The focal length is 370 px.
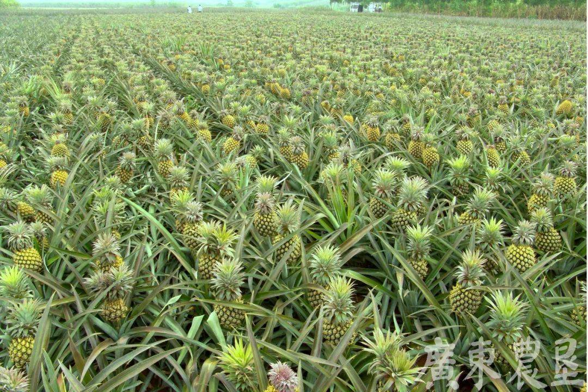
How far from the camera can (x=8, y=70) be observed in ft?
18.0

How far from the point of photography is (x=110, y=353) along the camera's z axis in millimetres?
1641

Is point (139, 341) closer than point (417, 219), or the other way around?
point (139, 341)

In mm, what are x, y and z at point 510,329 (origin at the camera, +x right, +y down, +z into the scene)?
(747, 459, 1291)

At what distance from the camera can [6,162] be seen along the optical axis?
285cm

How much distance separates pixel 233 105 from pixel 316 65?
8.90 feet

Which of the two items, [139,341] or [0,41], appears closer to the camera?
[139,341]

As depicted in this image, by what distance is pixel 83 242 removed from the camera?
2.02 meters

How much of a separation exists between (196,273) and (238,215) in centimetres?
60

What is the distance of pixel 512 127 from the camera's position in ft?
11.3

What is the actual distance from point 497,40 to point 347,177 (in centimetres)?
908

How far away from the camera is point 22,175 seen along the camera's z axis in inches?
117

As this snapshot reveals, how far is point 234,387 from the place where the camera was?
4.36 ft

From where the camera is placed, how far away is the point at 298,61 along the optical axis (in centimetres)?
661

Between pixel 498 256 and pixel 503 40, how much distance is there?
9.45 meters

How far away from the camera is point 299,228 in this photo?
192cm

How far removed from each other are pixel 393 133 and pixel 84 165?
2433mm

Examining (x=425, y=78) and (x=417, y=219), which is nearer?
(x=417, y=219)

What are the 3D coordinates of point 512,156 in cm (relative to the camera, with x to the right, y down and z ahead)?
(172, -31, 296)

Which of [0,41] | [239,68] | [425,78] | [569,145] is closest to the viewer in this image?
[569,145]

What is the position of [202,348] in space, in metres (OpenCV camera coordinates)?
(-0.39, 0.65, 1.59)

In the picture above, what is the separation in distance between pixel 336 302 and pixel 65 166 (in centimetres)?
216

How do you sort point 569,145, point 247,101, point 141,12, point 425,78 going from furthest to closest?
point 141,12
point 425,78
point 247,101
point 569,145
